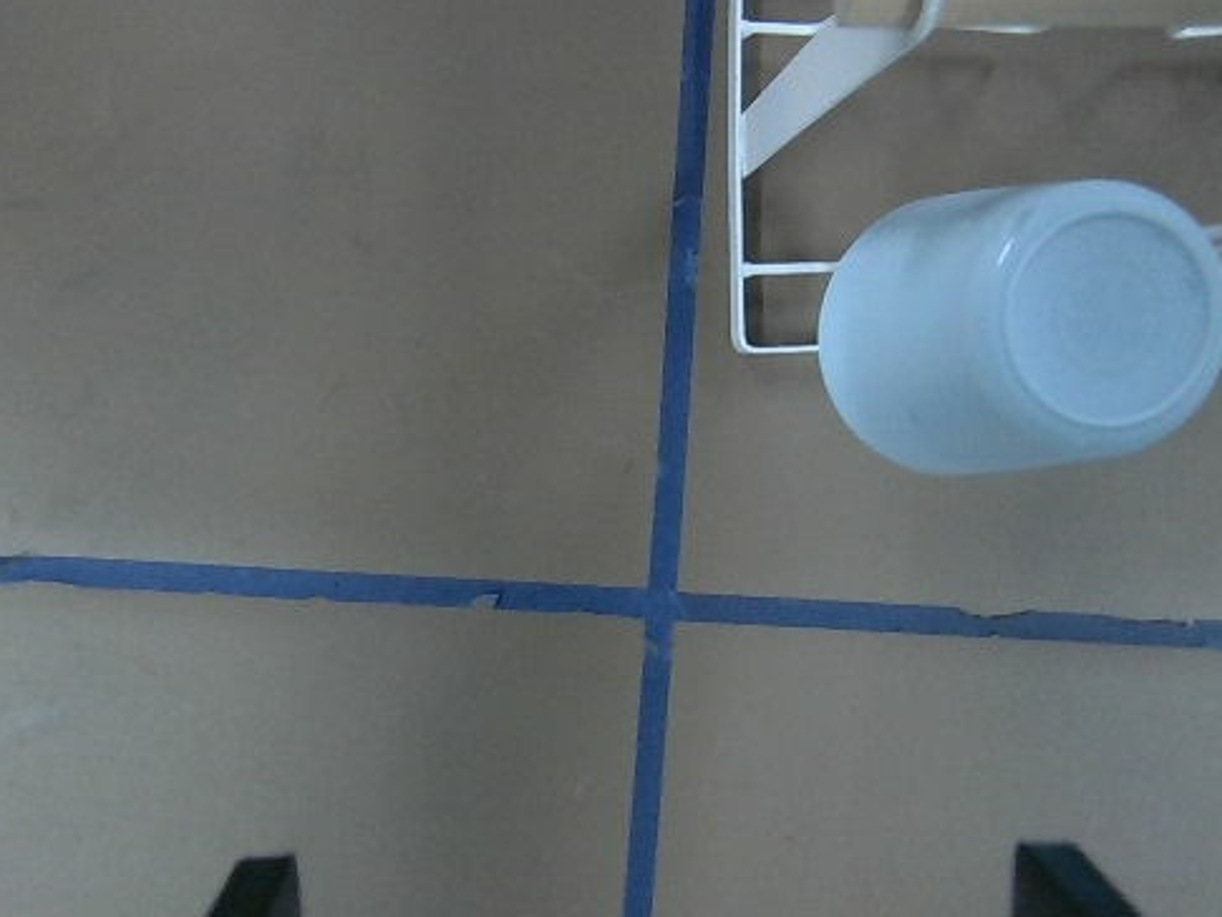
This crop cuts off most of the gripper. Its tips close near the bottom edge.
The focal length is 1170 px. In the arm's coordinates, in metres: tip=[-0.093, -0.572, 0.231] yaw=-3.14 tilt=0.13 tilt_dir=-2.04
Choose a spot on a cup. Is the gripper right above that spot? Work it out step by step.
Cup: pixel (1036, 326)
Where the gripper would land: (563, 638)
Offset right in the image ≈ 0.090 m
Offset up in the image ≈ 0.084 m
Image right, in the arm's axes = (cos(yaw), sin(yaw)) = (cos(-3.14), sin(-3.14)) = (-1.000, -0.002)
Image up, in the arm's axes = (-sin(yaw), cos(yaw)) = (0.002, -1.000)
Move = offset right × image right + offset up × image up = 0.090 × (-1.000, -0.002) + 0.084 × (0.002, -1.000) = (-0.090, -0.084) m
Goal = tip + move = (-0.093, -0.572) + (-0.090, -0.084) = (-0.183, -0.656) m
Length of the move = √((-0.090)² + (-0.084)²) = 0.123 m
Lined up (within 0.02 m)? 0.123 ≥ 0.02, so no
